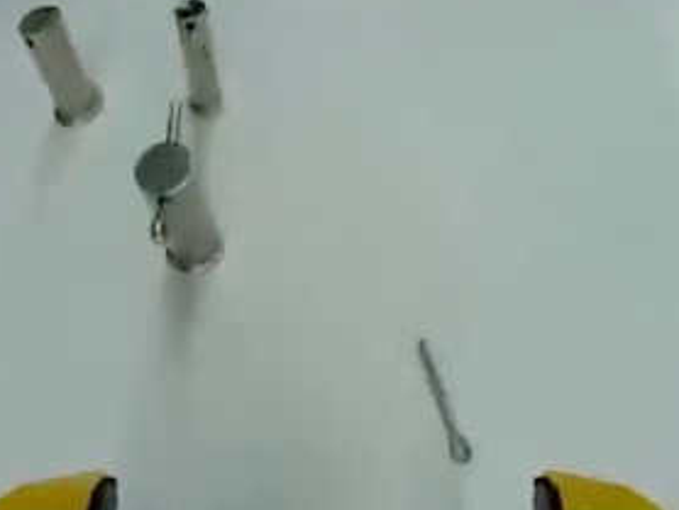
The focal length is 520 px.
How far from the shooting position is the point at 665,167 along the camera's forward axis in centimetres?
25.8

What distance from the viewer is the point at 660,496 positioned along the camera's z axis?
18.7cm

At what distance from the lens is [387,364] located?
20.1 cm

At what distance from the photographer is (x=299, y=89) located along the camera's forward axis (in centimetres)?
24.9

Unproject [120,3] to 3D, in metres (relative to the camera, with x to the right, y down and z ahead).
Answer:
(-0.130, -0.153, 0.266)

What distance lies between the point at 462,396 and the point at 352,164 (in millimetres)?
113

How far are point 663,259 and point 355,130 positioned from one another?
0.173 metres

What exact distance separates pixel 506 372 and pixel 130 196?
18.0cm

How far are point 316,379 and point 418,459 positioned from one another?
5.1cm

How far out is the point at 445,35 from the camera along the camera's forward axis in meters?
0.276

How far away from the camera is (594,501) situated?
0.245 feet

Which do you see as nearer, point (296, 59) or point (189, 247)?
point (189, 247)

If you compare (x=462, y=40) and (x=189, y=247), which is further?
(x=462, y=40)

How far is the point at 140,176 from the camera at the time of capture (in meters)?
0.151

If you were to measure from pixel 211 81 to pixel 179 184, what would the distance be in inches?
3.56

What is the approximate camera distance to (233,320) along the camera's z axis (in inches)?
7.92

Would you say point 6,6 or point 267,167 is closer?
point 267,167

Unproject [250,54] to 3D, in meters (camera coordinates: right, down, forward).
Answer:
(-0.046, -0.106, 0.256)

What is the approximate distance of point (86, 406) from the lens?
0.181 metres

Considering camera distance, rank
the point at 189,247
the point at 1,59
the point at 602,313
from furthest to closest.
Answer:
the point at 1,59
the point at 602,313
the point at 189,247

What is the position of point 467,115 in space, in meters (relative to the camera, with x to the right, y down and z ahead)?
(0.066, -0.071, 0.253)

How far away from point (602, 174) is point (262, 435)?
0.211m

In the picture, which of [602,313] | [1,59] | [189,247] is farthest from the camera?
[1,59]
